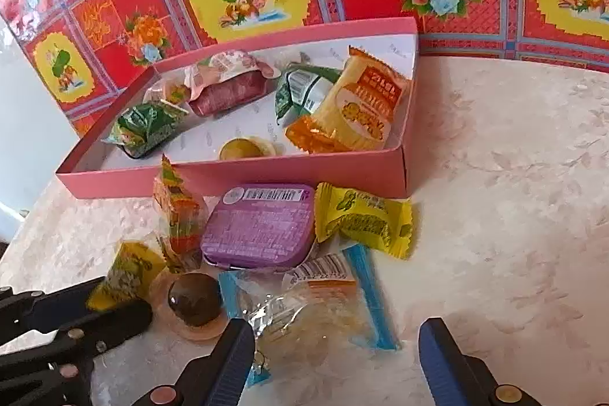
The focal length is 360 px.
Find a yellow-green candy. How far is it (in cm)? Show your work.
Pixel: (367, 222)
Edges: (315, 212), (415, 231)
Size in pixels = sqrt((415 - 315)^2 + (231 - 212)^2) = 102 px
Real size ≈ 4.5 cm
Depth = focal length * real size / size in pixels = 360 * 4.5 / 102 = 15.9 cm
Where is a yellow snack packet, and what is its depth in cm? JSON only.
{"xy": [130, 271], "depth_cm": 15.8}
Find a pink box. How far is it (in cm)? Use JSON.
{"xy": [245, 175], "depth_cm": 17.5}
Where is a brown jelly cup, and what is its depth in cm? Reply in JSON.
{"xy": [194, 302], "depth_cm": 14.6}
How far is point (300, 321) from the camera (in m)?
0.122
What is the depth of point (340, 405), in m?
0.120
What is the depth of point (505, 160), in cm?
17.5
